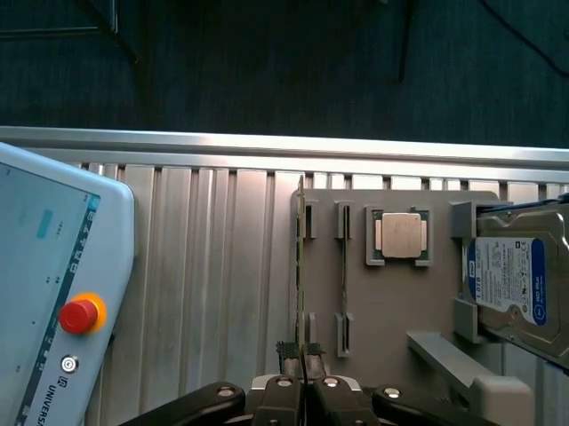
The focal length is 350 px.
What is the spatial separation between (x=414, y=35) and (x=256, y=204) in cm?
119.1

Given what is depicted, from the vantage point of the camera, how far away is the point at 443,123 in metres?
1.21

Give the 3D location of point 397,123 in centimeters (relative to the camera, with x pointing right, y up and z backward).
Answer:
(39.7, 32.5, -121.4)

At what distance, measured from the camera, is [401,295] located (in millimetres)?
346

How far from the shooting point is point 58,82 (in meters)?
1.24

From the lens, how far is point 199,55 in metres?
1.24

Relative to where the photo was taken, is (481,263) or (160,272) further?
(160,272)

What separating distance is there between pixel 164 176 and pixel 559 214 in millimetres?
336

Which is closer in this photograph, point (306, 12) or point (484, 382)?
point (484, 382)

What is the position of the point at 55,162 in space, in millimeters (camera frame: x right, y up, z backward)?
(-218, 52, -331)

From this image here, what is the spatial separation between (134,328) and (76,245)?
4.03 inches

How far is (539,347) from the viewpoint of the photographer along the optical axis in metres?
0.23

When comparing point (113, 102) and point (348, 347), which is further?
point (113, 102)

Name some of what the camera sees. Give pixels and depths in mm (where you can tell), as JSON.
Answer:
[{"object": "slatted metal table", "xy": [205, 267], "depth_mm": 361}, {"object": "processor chip", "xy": [400, 234], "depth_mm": 336}, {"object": "grey holder", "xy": [439, 353], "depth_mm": 290}, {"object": "ram", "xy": [300, 267]}, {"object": "hard drive", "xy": [516, 284], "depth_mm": 258}]

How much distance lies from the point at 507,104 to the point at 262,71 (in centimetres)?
86.8

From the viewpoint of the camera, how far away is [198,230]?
14.31 inches

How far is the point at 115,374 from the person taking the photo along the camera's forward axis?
0.36 m

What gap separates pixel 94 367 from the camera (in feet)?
1.05
